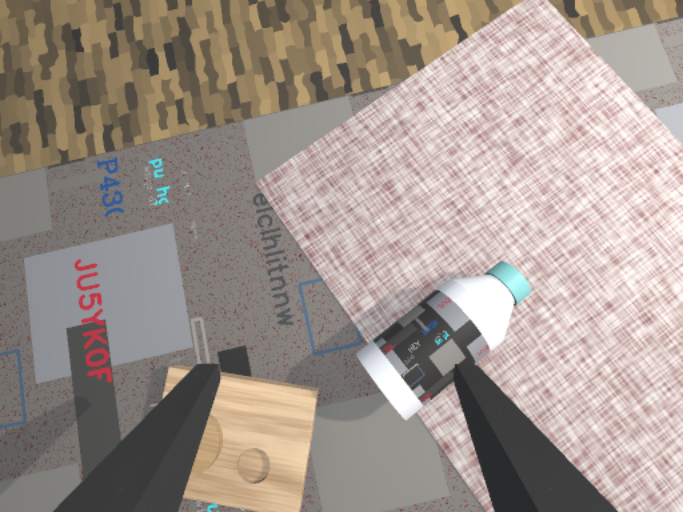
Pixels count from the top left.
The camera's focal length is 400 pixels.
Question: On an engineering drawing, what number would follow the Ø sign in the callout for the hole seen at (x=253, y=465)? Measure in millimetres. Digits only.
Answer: 24

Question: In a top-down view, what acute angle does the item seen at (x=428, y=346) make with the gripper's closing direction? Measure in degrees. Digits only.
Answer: 38

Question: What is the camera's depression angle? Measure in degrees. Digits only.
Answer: 80

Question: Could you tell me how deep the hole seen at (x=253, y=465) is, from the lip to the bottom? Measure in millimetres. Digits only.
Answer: 5

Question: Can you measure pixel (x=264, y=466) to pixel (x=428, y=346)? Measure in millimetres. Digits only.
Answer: 149

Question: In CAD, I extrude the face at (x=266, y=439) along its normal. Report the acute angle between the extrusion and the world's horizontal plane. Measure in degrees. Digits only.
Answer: 90

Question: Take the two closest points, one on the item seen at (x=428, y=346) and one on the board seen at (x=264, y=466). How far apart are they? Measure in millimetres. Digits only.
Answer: 39

